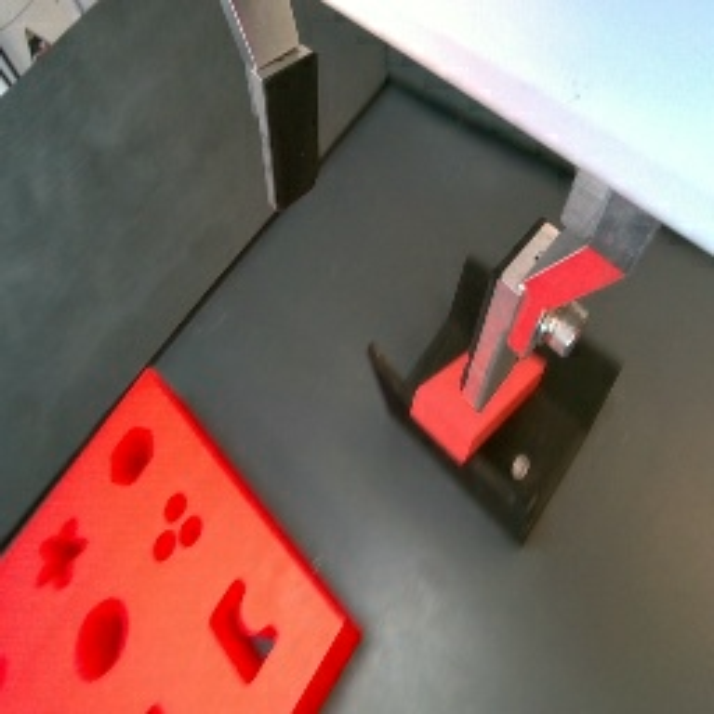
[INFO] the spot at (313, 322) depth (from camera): 39.7 cm.
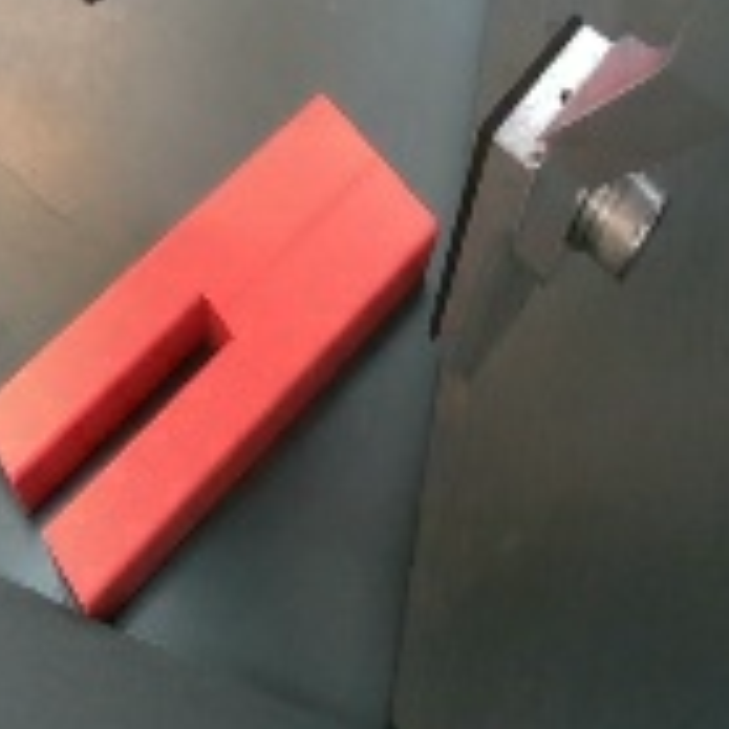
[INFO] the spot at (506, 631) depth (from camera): 15.1 cm.
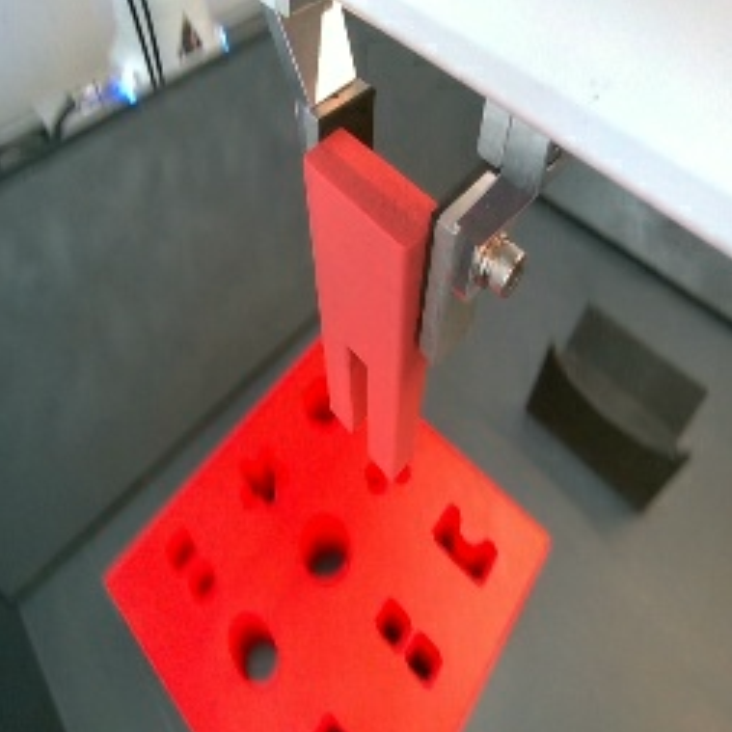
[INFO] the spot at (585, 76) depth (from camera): 6.8 cm.
